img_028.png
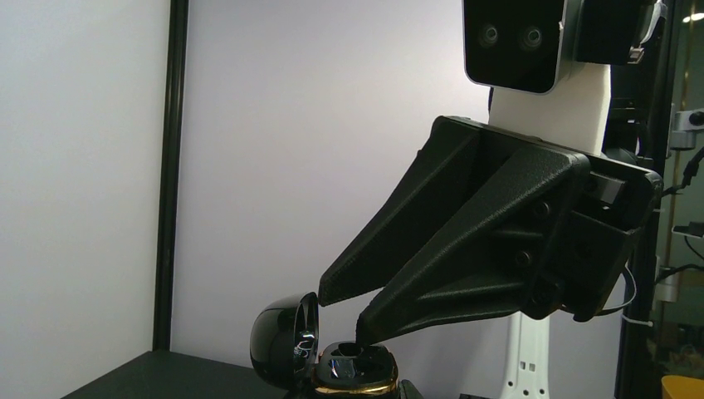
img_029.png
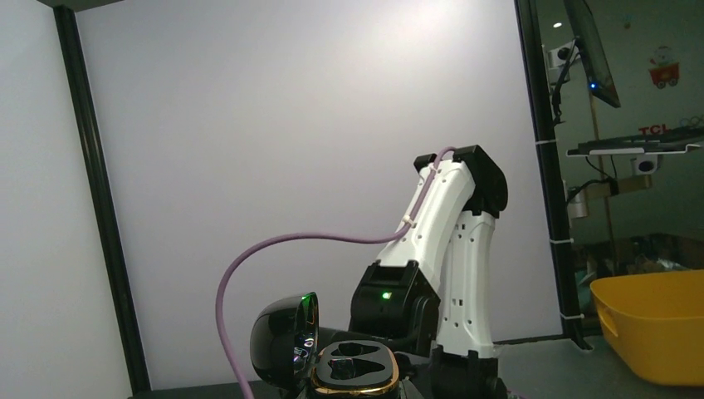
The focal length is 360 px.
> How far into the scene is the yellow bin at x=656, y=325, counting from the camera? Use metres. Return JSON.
{"estimate_m": 0.535}
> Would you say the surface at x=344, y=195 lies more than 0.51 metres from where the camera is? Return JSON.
{"estimate": true}
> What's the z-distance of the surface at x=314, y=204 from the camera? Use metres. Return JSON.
{"estimate_m": 0.816}
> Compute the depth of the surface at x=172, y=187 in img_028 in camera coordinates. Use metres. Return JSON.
{"estimate_m": 0.873}
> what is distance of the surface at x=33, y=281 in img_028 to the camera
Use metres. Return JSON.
{"estimate_m": 0.603}
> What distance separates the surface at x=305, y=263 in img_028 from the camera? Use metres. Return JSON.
{"estimate_m": 0.816}
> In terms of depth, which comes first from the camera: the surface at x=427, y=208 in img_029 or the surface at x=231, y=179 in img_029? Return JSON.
{"estimate": "surface at x=427, y=208 in img_029"}
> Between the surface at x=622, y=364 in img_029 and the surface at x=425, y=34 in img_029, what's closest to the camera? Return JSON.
{"estimate": "surface at x=622, y=364 in img_029"}
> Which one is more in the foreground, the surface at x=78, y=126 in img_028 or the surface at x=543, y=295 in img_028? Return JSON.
{"estimate": "surface at x=543, y=295 in img_028"}
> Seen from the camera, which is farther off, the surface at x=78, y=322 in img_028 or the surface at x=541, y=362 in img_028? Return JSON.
{"estimate": "surface at x=78, y=322 in img_028"}
